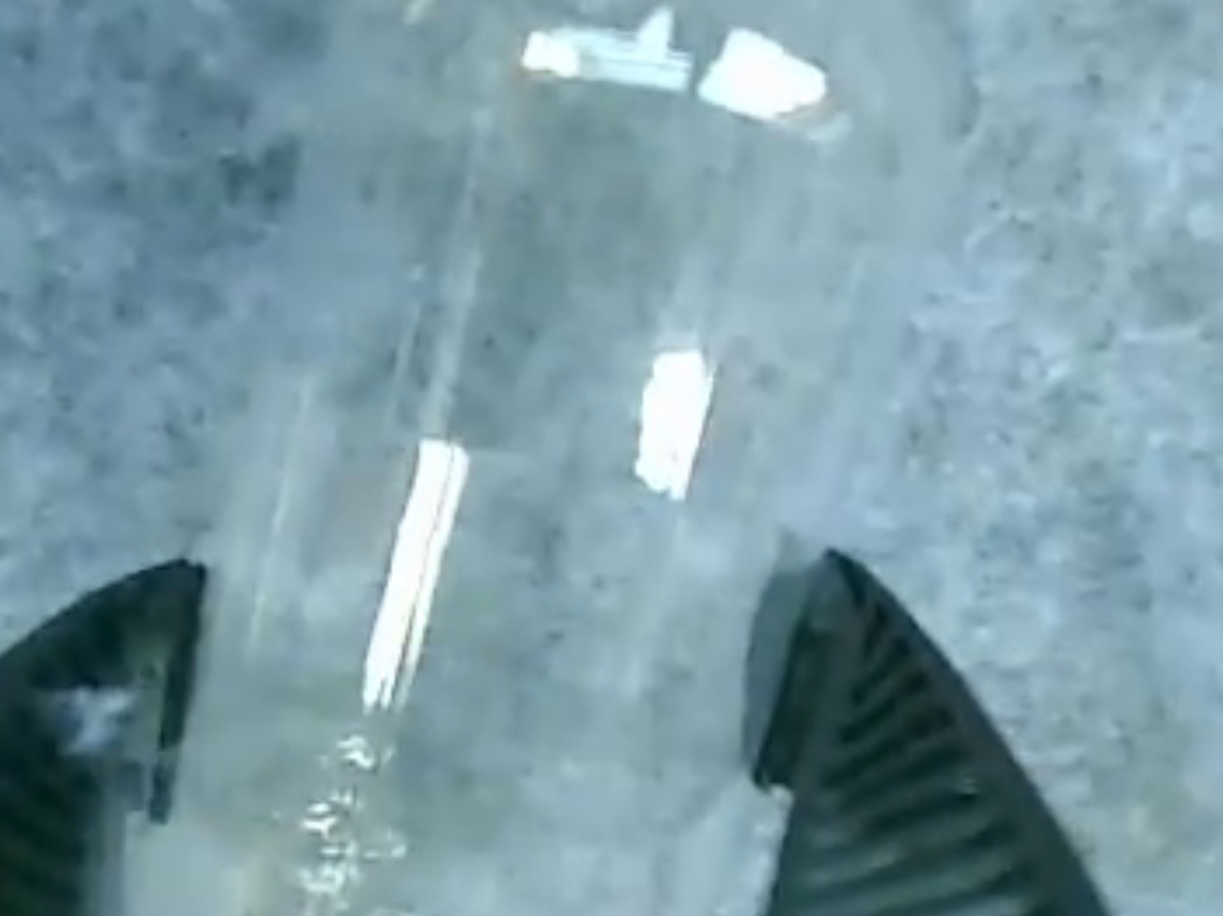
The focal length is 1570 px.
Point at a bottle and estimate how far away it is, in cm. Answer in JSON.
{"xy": [637, 141], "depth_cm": 12.2}
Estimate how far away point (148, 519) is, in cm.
13.6
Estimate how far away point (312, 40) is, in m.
0.127
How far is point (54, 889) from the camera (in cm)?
9.4
